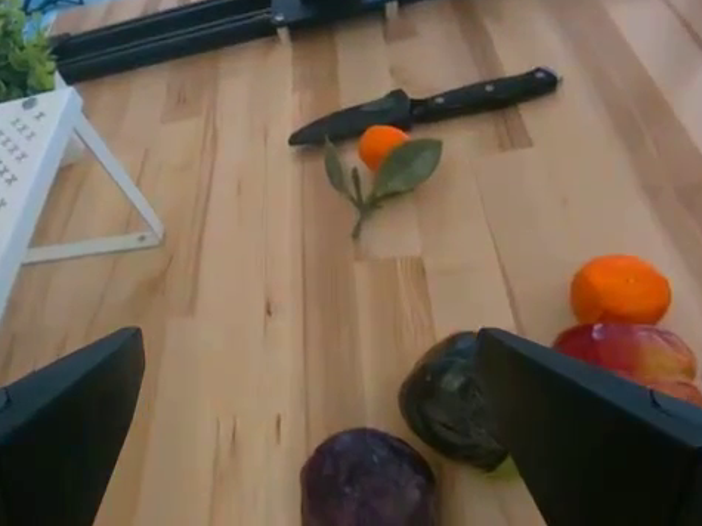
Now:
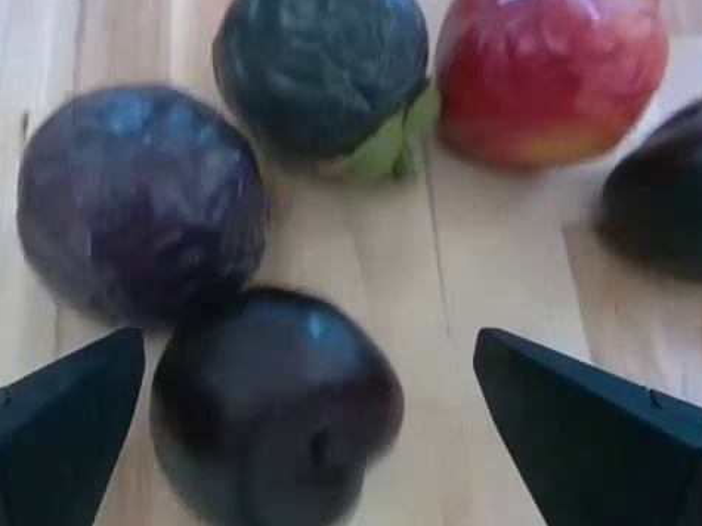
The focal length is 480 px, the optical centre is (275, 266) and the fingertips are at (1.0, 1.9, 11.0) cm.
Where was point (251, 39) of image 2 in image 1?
[424, 406]
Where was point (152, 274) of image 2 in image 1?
out of view
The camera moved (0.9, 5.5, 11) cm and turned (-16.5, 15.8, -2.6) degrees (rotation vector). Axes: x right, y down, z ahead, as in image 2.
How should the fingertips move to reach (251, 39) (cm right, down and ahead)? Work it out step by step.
In image 1: (424, 406)
Lens distortion: small
Without the rotation = (424, 406) rotated by (16.5, -15.8, 2.6) degrees = (280, 264)
Disparity in y = 264 − 39 = 225 px
Pixels from centre = 264 − 266 = -2 px
Depth = (focal length × move down − pixels from centre × move ahead) / disparity = (480 × 5.5 − (-2) × 11) / 225 = (2640 − (-22)) / 225 = 2662 / 225 = 11.8 cm
Right of the camera = (x − centre x) × depth / focal length = (251 − 275) × 11.8 / 480 = -0.6 cm
Down from the camera = (y − centre y) × depth / focal length = (39 − 266) × 11.8 / 480 = -5.6 cm
From the fingertips = (right, down, depth) − fingertips = (-0.6, -5.6, 11.8) − (1.0, 1.9, 11.0) = (-1.6, -7.5, 0.8) cm
Would closing now pinch that exact spot? no
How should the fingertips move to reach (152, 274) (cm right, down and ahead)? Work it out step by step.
In image 1: out of view, so can't triangulate
Estimated depth ≈ 10.4 cm
Right of the camera = (x − centre x) × depth / focal length = (152 − 275) × 10.4 / 480 = -2.7 cm
Down from the camera = (y − centre y) × depth / focal length = (274 − 266) × 10.4 / 480 = 0.2 cm
From the fingertips = (right, down, depth) − fingertips = (-2.7, 0.2, 10.4) − (1.0, 1.9, 11.0) = (-3.7, -1.7, -0.6) cm
Would closing now pinch that exact spot? no
